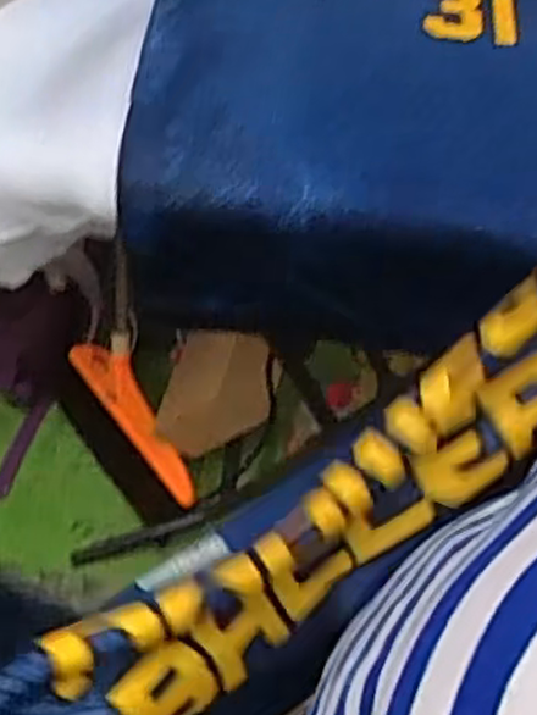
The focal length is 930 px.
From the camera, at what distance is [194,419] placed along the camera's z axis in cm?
117.2

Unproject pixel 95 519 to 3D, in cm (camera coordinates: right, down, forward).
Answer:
(-25.3, 23.5, 135.1)

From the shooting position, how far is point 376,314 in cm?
80.7

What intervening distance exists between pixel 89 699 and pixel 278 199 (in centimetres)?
43.7

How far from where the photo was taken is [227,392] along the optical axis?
1.091 meters

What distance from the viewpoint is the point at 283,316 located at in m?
0.809

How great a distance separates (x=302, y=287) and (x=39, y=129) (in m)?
0.267

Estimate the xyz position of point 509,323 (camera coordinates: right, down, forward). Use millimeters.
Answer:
(118, -17, 463)

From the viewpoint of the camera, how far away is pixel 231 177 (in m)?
0.706

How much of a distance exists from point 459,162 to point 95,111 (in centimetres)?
31.5

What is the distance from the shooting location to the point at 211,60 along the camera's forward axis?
75.3cm

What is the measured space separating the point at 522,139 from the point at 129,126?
311 millimetres

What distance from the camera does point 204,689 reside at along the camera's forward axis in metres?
0.401

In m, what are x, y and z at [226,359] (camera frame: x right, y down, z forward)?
(-0.049, 0.001, 1.053)

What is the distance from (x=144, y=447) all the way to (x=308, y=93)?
27.39 inches

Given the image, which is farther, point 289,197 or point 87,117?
point 87,117

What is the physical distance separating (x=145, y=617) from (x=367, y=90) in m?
0.512

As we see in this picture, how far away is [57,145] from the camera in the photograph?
782 millimetres

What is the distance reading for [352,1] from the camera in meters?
0.800

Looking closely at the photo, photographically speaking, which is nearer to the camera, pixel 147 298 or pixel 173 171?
pixel 173 171
